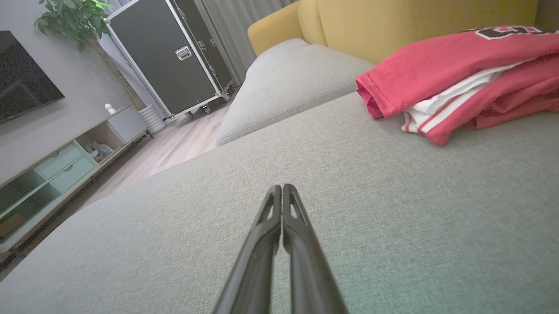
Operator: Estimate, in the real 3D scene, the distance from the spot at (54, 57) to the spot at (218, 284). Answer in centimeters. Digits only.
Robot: 348.1
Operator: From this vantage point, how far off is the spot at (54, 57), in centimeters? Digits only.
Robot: 223.2
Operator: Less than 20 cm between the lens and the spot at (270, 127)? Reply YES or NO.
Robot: NO
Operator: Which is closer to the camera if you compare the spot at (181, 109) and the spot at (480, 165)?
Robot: spot at (480, 165)
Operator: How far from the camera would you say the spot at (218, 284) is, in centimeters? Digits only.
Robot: 18.5
